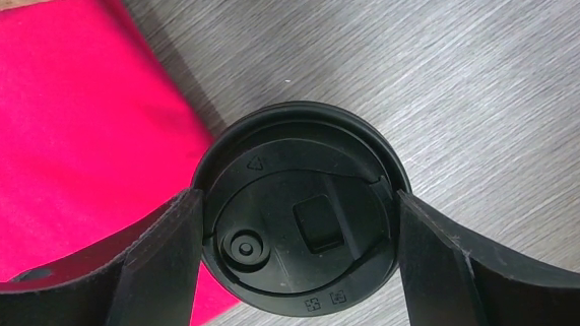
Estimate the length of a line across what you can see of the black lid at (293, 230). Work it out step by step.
Actual size ≈ 8.2 cm
Edge pixels: (280, 313), (314, 103)
Size in pixels = √((314 − 280)² + (313 − 103)²) = 213 px
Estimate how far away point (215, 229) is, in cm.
14.6
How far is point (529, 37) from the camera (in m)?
0.225
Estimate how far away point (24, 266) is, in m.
0.241
